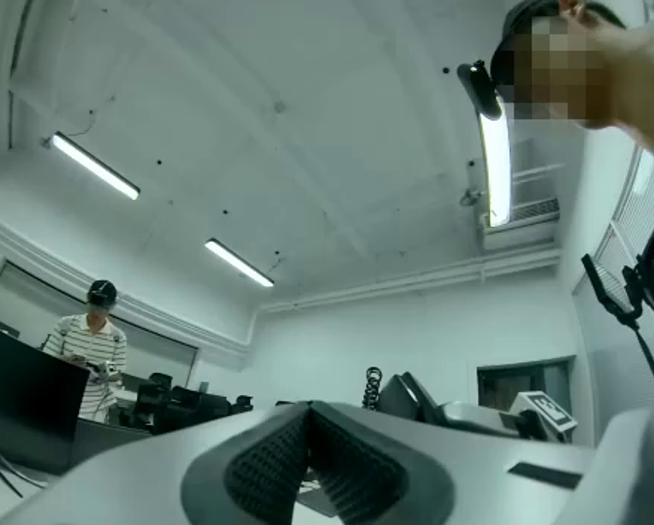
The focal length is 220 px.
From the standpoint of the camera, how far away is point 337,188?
8.617 feet

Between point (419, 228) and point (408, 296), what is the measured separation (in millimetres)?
961

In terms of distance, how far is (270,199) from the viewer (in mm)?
2786

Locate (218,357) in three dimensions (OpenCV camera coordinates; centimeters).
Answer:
(-208.5, 180.3, 377.7)

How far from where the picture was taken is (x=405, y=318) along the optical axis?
9.922 ft

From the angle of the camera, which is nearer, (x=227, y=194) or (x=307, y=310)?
(x=227, y=194)

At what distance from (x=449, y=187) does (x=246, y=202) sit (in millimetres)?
2482

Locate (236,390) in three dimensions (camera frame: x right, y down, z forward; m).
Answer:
(-1.774, 2.503, 3.777)

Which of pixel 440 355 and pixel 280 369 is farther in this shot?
pixel 280 369

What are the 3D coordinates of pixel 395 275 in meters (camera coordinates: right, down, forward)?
(0.988, 0.172, 3.200)

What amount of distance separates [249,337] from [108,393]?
10.443ft

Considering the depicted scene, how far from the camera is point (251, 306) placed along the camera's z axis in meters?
4.441

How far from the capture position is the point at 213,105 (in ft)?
5.969

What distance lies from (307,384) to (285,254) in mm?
2136

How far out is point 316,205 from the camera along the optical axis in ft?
9.309

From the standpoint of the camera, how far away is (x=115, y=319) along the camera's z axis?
259.2cm

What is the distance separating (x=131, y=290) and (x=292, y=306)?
2634 mm

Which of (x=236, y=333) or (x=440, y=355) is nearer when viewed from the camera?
(x=440, y=355)

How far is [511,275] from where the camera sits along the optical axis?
100.51 inches

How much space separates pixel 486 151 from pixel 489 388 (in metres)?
2.328

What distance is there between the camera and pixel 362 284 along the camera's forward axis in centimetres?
349.0

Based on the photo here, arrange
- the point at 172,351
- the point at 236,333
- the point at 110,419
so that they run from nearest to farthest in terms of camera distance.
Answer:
the point at 110,419
the point at 172,351
the point at 236,333

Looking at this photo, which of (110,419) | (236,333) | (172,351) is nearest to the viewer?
(110,419)
